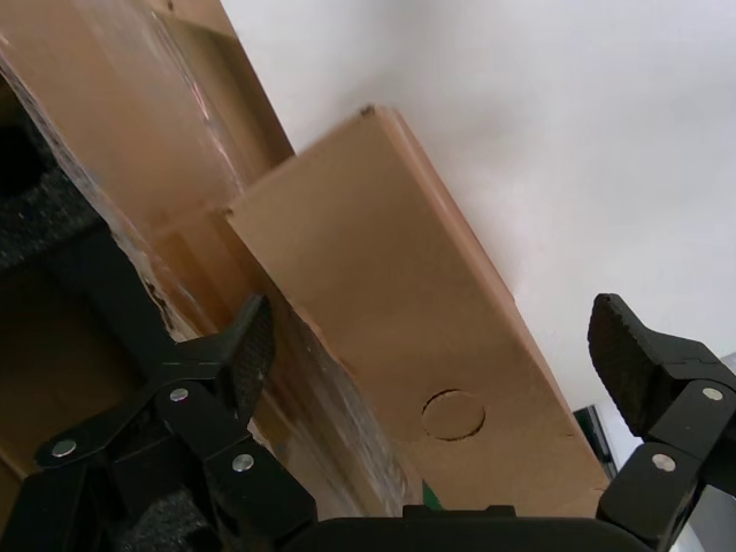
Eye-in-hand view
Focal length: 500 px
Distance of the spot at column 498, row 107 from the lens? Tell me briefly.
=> Around 34.5 centimetres.
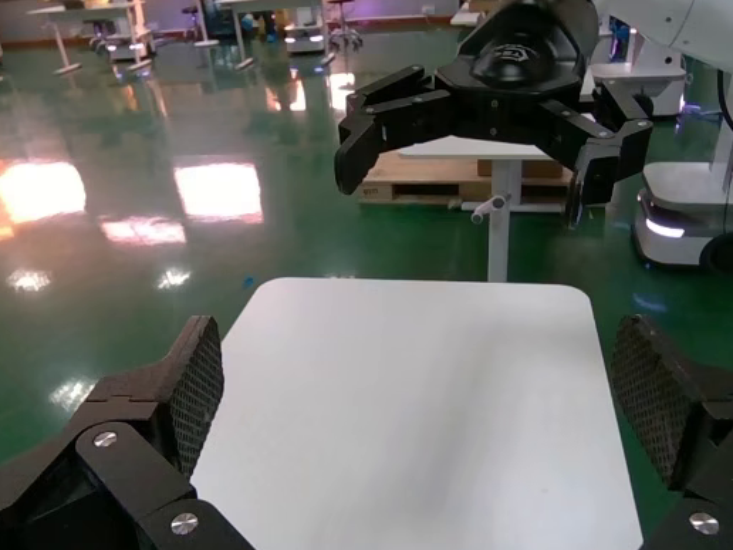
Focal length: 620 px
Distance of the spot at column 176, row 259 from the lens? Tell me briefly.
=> Around 284.0 centimetres.
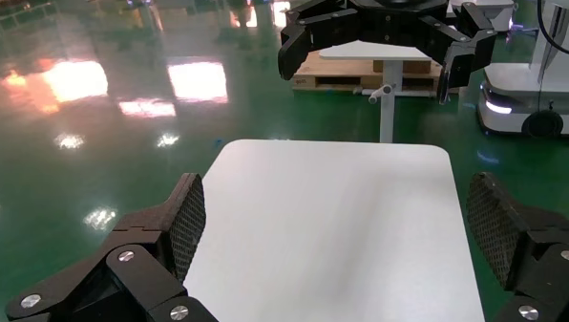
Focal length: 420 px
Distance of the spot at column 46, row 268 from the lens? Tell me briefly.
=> Around 191.5 centimetres.
